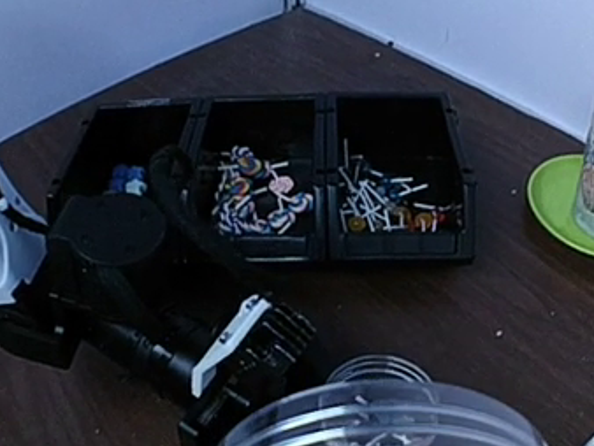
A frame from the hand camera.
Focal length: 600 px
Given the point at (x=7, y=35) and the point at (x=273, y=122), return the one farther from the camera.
The point at (x=7, y=35).
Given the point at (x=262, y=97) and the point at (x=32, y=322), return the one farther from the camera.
The point at (x=262, y=97).
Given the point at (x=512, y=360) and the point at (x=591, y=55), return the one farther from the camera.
The point at (x=591, y=55).
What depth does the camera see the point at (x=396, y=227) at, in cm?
About 52.2 cm.
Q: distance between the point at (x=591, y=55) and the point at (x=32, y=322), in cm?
About 60.1 cm.
